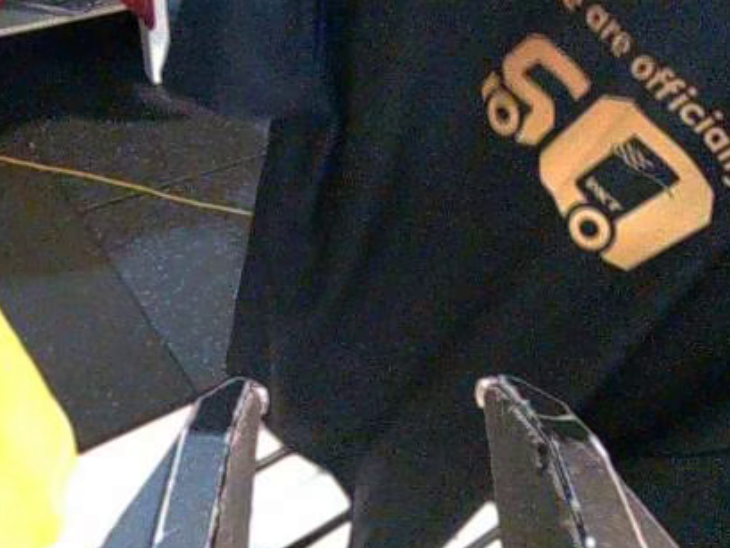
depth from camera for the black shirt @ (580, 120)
322 mm
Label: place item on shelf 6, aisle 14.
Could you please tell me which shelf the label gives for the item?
Shelf 6
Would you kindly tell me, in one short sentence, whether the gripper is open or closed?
The gripper is open.
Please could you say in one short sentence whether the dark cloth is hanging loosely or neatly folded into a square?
The dark cloth is hanging loosely.
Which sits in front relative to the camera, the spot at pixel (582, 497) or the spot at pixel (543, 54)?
the spot at pixel (582, 497)
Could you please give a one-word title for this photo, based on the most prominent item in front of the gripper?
Fabric
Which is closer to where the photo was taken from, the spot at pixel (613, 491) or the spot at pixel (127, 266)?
the spot at pixel (613, 491)
